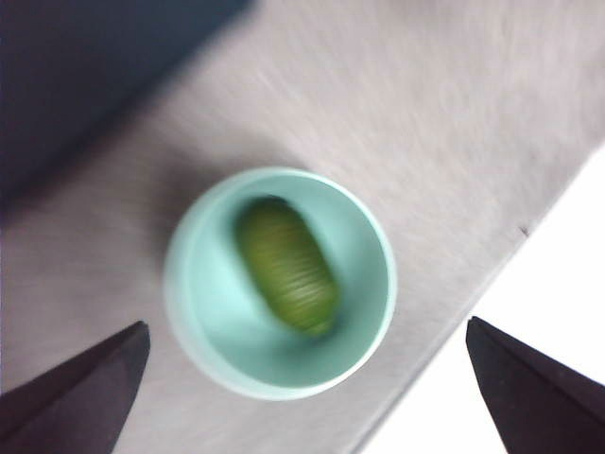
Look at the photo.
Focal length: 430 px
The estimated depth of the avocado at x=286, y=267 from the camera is 9 inches.
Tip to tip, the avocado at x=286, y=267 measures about 3 inches.
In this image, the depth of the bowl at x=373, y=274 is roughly 10 inches.
